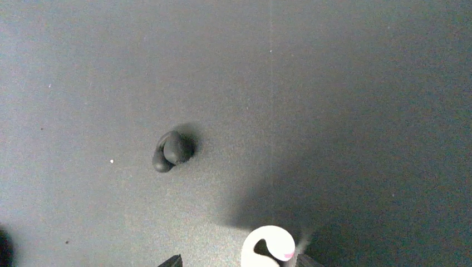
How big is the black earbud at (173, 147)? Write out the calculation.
Real size ≈ 2.5 cm
Edge pixels: (152, 160), (188, 140)
Size in the image = sqrt((188 - 152)^2 + (160 - 140)^2) = 41 px
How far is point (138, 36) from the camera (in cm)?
17.2
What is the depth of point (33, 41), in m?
0.244
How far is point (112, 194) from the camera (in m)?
0.170
